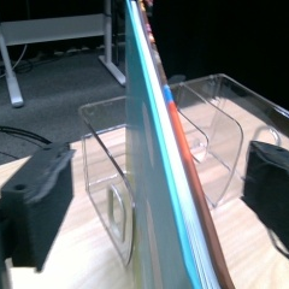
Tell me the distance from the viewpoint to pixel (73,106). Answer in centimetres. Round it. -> Around 165 cm.
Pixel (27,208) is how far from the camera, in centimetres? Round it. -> I'd say 6 cm.
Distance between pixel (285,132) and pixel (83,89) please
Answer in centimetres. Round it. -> Straight line: 165 cm.
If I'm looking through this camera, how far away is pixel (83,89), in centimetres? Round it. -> About 182 cm from the camera.
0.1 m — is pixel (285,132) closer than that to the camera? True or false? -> False
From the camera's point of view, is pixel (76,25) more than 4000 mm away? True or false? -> False
